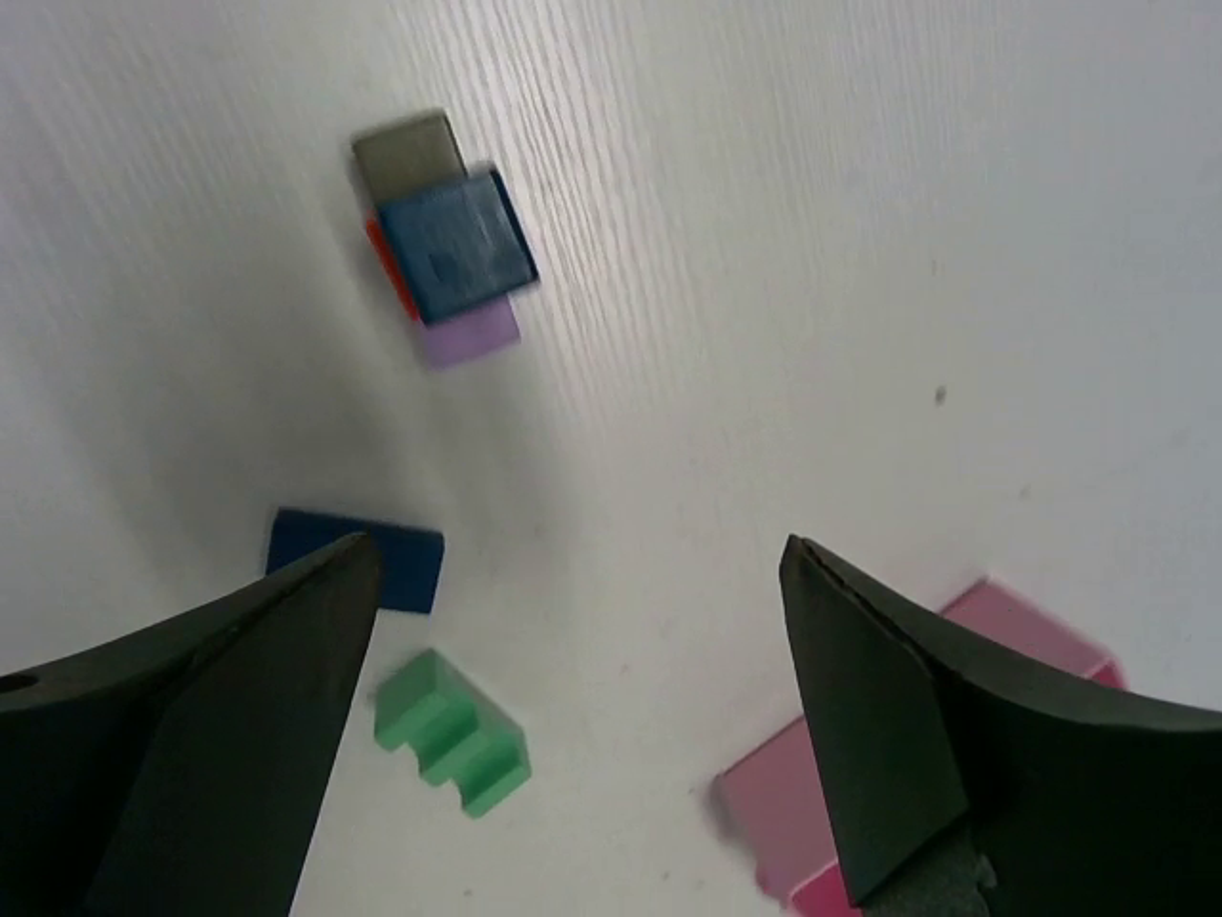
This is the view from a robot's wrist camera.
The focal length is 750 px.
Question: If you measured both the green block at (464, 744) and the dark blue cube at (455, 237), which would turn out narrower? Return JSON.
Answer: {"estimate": "dark blue cube"}

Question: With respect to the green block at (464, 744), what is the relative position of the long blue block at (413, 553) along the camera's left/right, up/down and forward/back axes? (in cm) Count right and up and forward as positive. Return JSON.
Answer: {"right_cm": -1.6, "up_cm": 7.5, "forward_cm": -1.4}

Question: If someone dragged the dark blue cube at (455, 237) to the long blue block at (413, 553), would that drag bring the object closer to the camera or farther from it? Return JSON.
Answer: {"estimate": "farther"}

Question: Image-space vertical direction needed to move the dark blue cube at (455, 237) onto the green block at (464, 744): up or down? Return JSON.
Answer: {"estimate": "down"}

